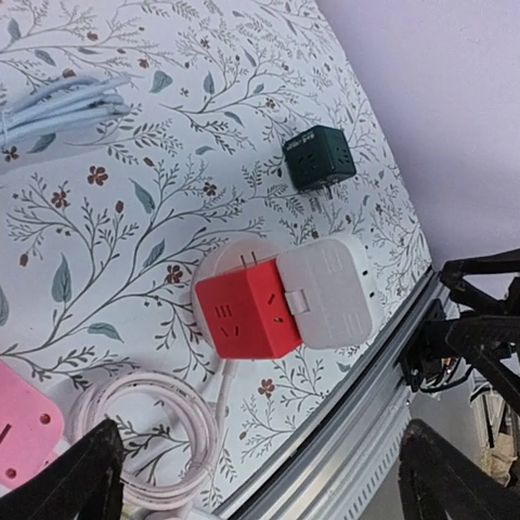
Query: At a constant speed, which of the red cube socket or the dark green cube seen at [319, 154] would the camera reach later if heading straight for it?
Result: the dark green cube
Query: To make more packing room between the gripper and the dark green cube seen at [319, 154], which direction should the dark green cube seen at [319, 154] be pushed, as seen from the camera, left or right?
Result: right
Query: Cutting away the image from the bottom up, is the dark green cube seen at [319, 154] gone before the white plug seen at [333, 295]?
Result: no
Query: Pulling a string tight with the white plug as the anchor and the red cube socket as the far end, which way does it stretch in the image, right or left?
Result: left
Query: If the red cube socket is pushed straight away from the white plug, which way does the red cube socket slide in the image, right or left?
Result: left
